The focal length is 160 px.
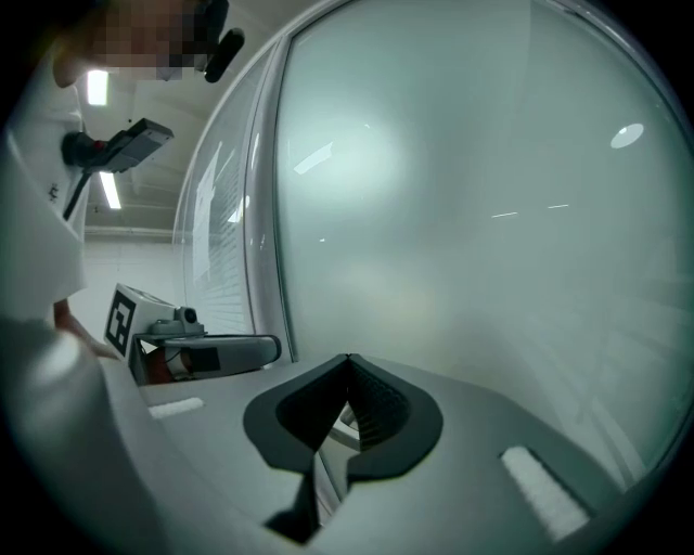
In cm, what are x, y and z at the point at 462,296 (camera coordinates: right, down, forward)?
(11.1, 2.3, 14.0)

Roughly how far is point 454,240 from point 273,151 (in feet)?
1.160

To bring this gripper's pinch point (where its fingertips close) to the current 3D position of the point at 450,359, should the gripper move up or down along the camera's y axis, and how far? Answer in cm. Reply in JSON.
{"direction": "down", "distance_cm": 3.8}

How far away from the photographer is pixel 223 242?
13.16 inches

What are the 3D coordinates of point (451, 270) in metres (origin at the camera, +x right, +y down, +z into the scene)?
(0.101, -0.003, 0.145)

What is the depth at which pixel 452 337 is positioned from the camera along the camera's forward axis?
14.4 centimetres

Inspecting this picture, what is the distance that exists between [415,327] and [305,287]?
0.538ft

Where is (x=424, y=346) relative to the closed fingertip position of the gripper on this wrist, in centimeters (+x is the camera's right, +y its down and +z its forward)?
(8.9, 2.6, 5.2)

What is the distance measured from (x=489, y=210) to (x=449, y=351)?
14.7 centimetres

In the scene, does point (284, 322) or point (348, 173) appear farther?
point (284, 322)

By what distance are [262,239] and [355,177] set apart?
6.70 inches

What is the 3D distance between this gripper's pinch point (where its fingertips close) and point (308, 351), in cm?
16.7

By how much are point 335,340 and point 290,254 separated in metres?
0.154

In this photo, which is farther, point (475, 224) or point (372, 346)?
point (372, 346)

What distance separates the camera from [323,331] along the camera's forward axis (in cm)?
22.8

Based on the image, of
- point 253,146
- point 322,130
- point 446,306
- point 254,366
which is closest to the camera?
point 254,366

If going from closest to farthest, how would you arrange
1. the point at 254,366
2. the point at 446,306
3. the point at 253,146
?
the point at 254,366 → the point at 446,306 → the point at 253,146

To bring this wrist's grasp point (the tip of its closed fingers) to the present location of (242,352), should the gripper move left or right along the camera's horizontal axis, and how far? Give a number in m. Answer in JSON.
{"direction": "left", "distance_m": 0.080}

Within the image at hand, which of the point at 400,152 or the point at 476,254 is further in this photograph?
the point at 400,152

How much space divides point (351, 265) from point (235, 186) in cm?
33.4

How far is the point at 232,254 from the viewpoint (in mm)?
297

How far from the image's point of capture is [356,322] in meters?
0.201

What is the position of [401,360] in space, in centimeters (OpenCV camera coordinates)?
(6.1, 10.1, 17.2)

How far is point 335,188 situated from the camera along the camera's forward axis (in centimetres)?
21.1

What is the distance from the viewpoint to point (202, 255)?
1.446 feet

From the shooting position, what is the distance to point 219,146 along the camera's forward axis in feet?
1.371

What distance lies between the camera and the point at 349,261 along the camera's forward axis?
203mm
